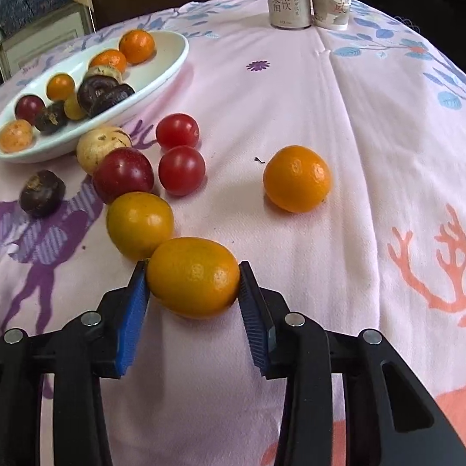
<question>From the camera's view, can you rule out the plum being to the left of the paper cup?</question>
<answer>No.</answer>
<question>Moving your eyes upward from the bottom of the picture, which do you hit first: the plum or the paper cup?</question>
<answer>The plum.</answer>
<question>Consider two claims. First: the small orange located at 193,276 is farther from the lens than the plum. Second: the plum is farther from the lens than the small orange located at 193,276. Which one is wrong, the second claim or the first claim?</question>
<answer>The first claim.</answer>
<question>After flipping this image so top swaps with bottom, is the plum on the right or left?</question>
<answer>Left.</answer>
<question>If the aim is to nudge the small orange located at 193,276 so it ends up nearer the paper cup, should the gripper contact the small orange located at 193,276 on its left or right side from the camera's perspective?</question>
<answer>Left.</answer>
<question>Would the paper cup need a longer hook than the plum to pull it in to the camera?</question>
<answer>Yes.</answer>
